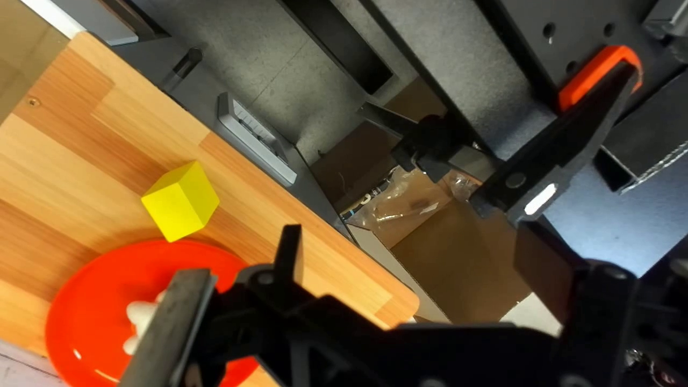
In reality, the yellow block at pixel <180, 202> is 5.2 cm wide.
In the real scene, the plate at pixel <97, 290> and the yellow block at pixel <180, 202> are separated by 12.0 cm, point to point.
